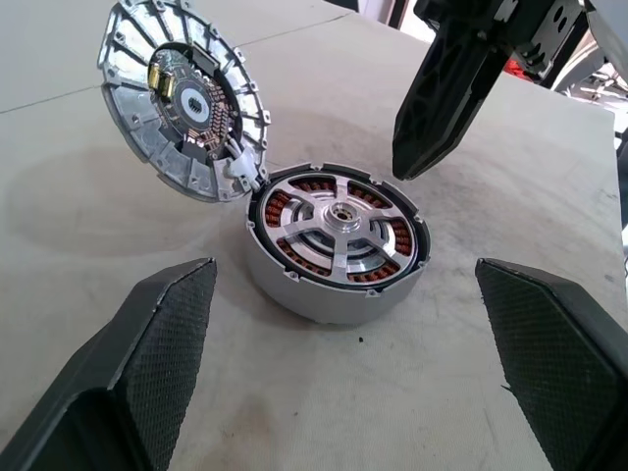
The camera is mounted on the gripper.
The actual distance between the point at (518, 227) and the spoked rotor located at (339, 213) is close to 0.183 m.
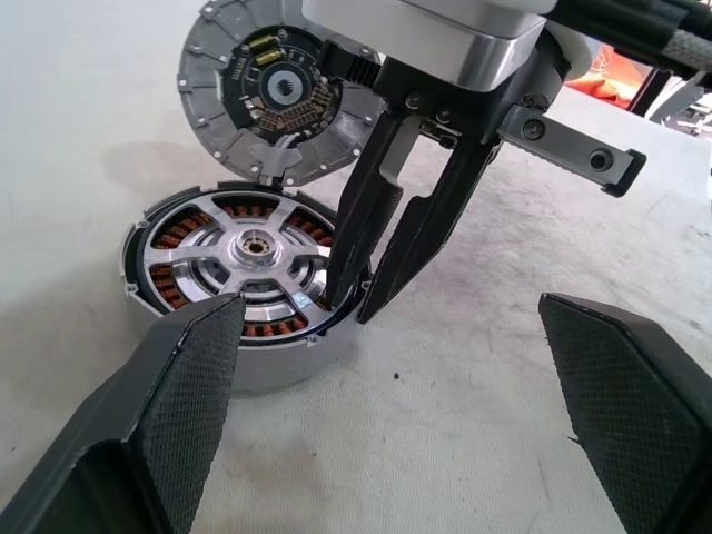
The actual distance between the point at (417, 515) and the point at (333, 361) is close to 0.071 m.
